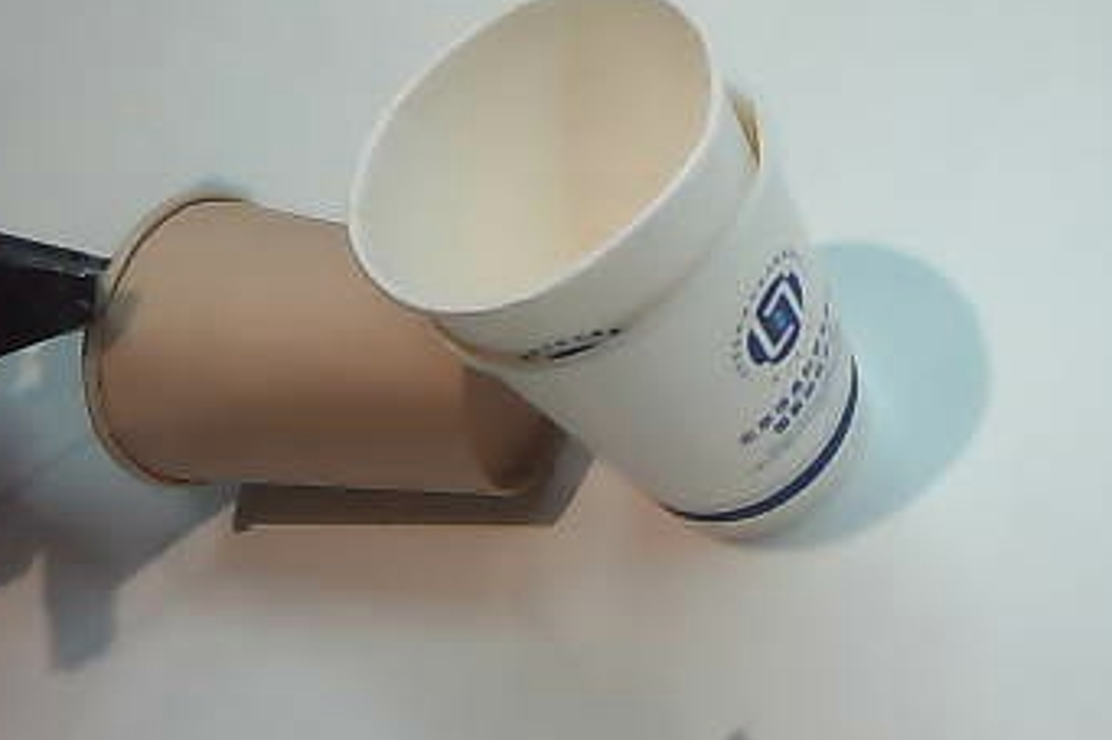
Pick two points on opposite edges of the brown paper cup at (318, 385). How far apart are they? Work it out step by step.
Real size ~ 6.1 cm
Endpoints: (314, 484), (325, 223)
Size in the image = sqrt((325 - 314)**2 + (484 - 223)**2) = 261 px
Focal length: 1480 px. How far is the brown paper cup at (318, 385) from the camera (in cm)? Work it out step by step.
Depth = focal length * real size / size in the image = 1480 * 6.1 / 261 = 34.6 cm
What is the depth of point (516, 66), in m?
0.29
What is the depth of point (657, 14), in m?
0.26
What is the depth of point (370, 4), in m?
0.52
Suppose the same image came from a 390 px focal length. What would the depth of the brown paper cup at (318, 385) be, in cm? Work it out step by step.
Depth = focal length * real size / size in the image = 390 * 6.1 / 261 = 9.1 cm
